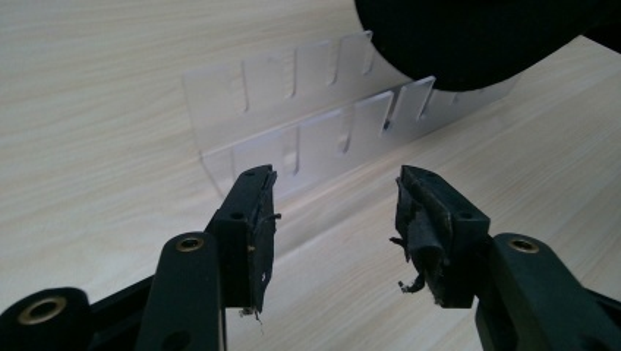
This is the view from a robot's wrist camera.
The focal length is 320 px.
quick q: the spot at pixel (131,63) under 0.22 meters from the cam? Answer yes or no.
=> no
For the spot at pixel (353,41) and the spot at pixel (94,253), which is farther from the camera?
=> spot at pixel (353,41)
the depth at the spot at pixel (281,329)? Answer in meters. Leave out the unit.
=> 0.166
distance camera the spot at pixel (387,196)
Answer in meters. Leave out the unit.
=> 0.229
